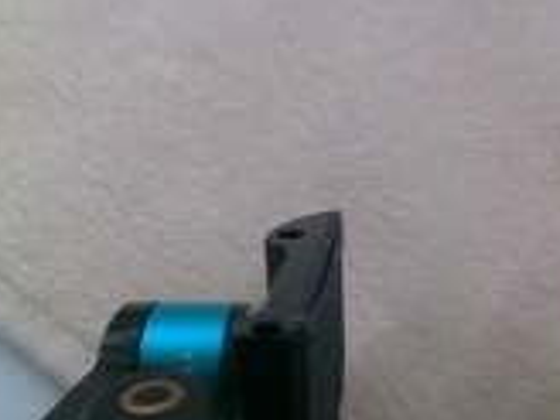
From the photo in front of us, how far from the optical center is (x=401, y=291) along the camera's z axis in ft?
0.410

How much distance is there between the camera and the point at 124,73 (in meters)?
0.153

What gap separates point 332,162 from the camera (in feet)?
0.458

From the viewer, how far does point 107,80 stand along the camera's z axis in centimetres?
15.2

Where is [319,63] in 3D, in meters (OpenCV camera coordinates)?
(0.008, -0.030, 0.152)

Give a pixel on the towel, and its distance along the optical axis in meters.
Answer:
[527,35], 0.154 meters

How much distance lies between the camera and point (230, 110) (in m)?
0.147

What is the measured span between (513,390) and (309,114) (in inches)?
2.56

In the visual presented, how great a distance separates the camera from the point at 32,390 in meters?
0.121

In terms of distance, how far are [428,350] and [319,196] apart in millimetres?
35

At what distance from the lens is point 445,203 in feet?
0.438

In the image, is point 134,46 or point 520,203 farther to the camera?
point 134,46

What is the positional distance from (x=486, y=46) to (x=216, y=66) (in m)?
0.056

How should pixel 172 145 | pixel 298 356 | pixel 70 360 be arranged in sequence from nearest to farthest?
pixel 298 356, pixel 70 360, pixel 172 145

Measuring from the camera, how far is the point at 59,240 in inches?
5.27

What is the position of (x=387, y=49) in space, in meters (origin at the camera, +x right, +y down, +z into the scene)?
(0.022, -0.033, 0.153)

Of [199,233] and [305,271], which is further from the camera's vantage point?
[199,233]
